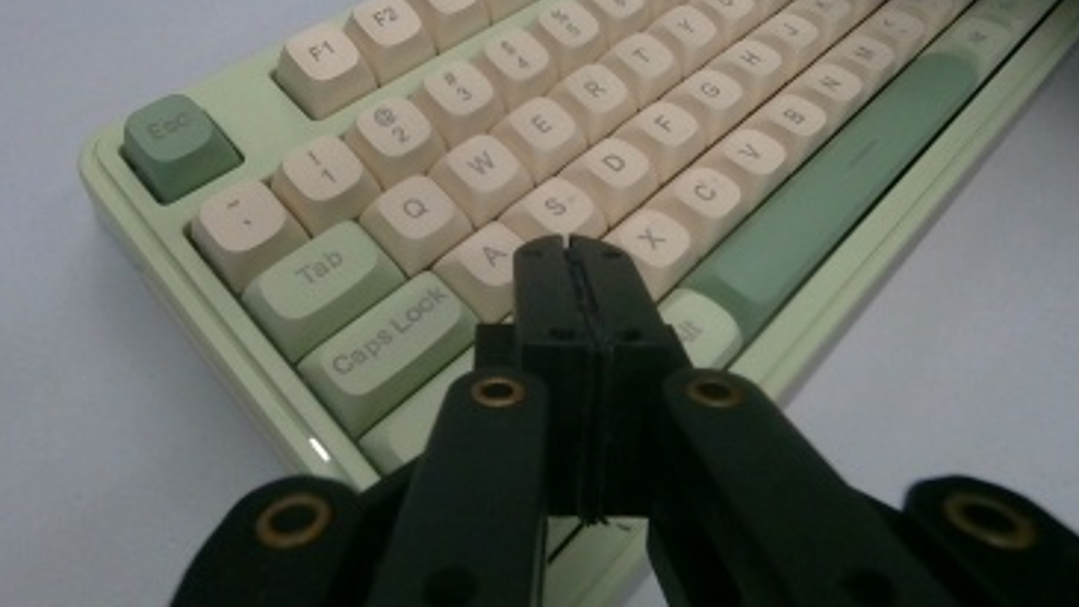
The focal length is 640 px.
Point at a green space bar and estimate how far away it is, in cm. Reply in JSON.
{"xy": [765, 260], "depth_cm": 13.7}
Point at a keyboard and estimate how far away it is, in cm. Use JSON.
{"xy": [661, 95], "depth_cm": 16.7}
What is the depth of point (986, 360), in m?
0.158
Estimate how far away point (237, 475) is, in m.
0.133
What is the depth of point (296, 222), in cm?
13.2
